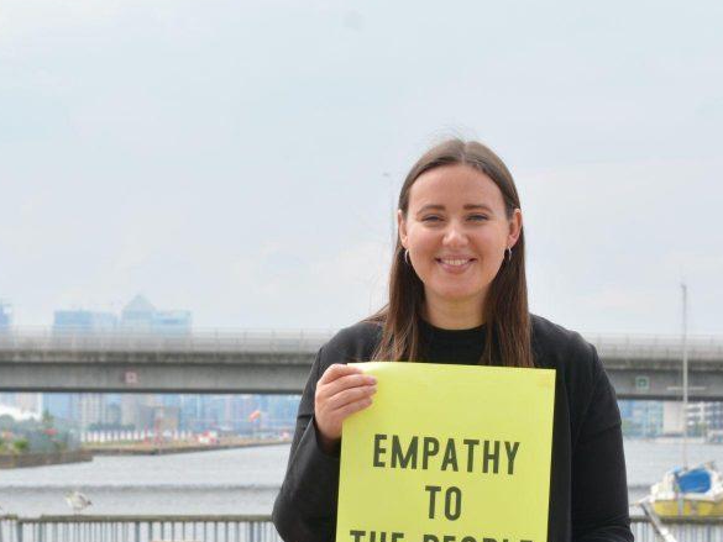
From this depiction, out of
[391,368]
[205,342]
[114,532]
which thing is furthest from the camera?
[205,342]

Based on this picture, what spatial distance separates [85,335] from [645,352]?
63.8 feet

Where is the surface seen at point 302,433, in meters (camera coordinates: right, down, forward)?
(-0.12, 0.33, 3.65)

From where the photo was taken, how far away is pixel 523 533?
3578 mm

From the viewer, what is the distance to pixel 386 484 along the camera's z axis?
3577 mm

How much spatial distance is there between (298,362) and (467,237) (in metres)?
57.3

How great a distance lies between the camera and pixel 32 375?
62.0 meters

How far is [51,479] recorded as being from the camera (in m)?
78.1

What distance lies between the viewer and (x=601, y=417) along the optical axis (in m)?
3.71

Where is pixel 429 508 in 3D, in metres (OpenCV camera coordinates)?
(0.14, 0.48, 3.60)

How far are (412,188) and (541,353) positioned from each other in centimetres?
43

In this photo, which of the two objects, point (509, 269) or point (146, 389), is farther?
point (146, 389)

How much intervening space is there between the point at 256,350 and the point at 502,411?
57.4 meters

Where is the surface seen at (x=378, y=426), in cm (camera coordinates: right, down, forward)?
(3, 31, 357)

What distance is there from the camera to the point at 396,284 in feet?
12.1

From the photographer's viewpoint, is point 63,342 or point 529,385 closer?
point 529,385

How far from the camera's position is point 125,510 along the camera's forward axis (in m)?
50.4

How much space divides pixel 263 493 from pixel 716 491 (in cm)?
1904

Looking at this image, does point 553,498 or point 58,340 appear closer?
point 553,498

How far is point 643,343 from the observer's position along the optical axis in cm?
6238

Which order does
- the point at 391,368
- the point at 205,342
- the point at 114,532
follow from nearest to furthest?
the point at 391,368, the point at 114,532, the point at 205,342

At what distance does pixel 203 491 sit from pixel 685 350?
16993 mm

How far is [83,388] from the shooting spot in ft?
203
